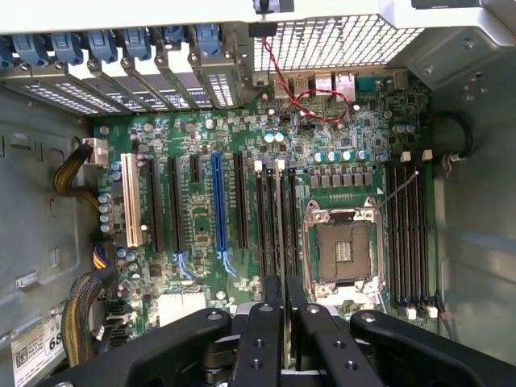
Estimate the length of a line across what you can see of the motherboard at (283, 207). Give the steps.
True size ≈ 31.8 cm
Edge pixels: (101, 215), (431, 202)
Apparent size = sqrt((431 - 101)^2 + (215 - 202)^2) = 330 px
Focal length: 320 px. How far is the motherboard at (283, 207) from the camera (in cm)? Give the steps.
Distance = focal length * true size / apparent size = 320 * 31.8 / 330 = 30.8 cm
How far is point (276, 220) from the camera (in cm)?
30.5
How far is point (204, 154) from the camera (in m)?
0.305
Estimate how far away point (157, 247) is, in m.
0.298
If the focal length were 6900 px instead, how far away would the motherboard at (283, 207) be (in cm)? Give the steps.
Distance = focal length * true size / apparent size = 6900 * 31.8 / 330 = 664.9 cm
